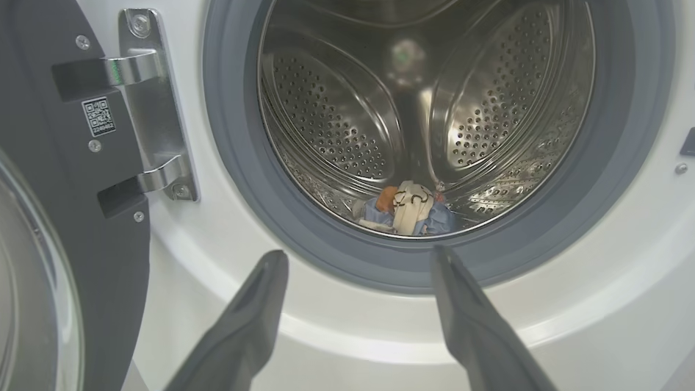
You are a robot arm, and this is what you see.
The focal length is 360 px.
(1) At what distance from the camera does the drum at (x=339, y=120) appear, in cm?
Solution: It's 63.3 cm away.
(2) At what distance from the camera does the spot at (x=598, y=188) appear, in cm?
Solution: It's 27.9 cm away.
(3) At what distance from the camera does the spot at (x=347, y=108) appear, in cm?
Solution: It's 62.7 cm away.
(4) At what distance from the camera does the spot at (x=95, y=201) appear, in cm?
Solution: It's 22.6 cm away.
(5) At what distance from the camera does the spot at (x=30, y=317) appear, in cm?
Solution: It's 16.1 cm away.
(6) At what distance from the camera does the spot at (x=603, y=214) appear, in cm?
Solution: It's 29.0 cm away.
